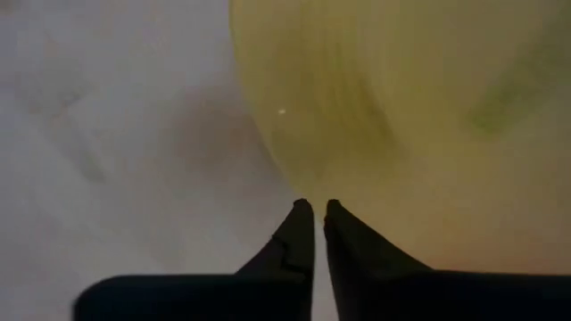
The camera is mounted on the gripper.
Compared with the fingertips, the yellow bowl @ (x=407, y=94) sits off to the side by 3.1 cm right.
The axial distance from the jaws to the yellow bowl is 0.8 cm.
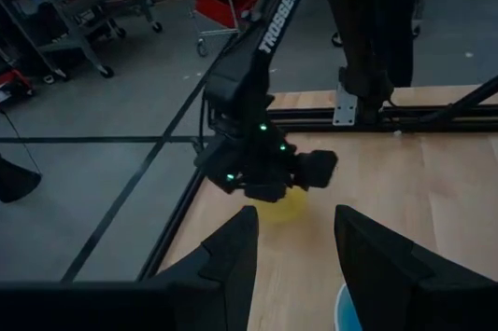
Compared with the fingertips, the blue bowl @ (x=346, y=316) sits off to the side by 7.8 cm right.
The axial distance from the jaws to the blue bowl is 17.3 cm.
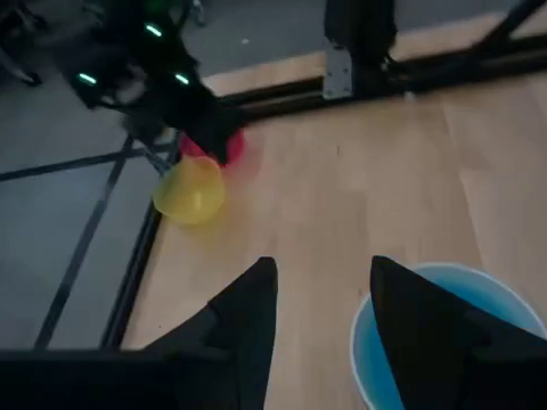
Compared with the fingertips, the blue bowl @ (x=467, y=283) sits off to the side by 14.5 cm right.
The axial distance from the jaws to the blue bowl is 18.7 cm.
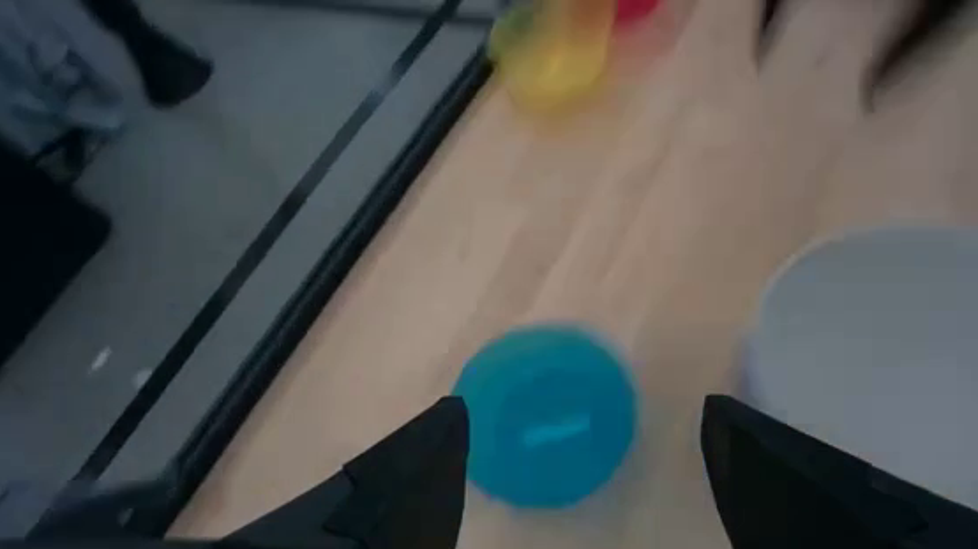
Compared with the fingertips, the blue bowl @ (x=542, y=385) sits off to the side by 0.7 cm left.
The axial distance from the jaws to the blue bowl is 26.5 cm.
